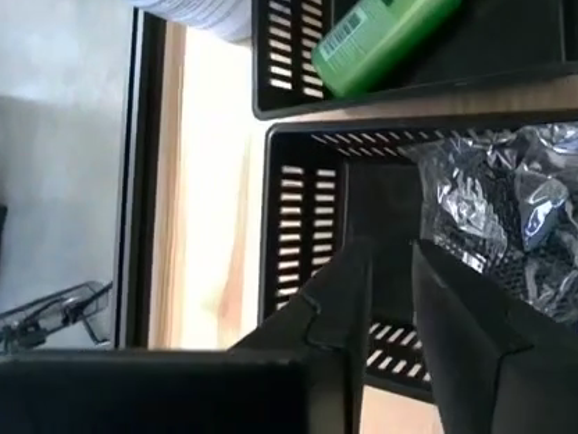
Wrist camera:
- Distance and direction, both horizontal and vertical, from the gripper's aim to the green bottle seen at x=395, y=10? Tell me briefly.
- Move the gripper 1.3 cm right and 6.2 cm up.
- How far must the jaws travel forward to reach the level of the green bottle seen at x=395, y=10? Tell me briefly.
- I'd say 13.7 cm.
